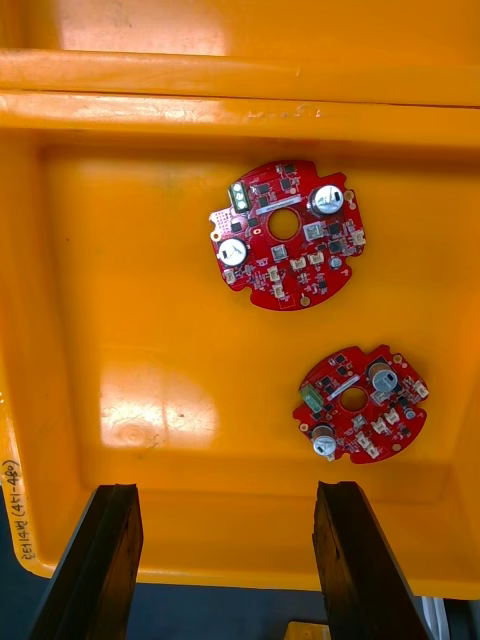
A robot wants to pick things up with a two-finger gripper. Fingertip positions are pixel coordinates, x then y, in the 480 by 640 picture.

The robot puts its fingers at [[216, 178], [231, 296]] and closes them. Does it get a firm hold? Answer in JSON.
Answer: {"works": true}

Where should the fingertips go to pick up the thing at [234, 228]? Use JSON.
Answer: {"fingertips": [[216, 186], [367, 180]]}

